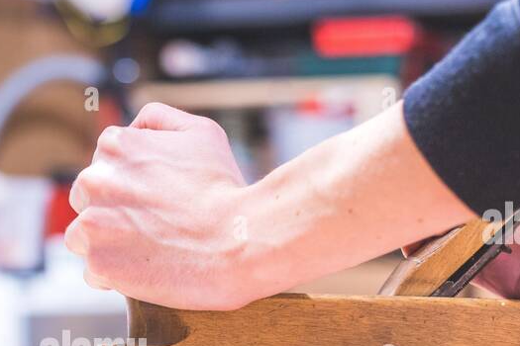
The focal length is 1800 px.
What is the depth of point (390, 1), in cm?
269.0
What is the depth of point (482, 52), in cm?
96.2
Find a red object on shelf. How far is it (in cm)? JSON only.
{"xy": [364, 37], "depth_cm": 266.1}
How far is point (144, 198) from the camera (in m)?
1.058
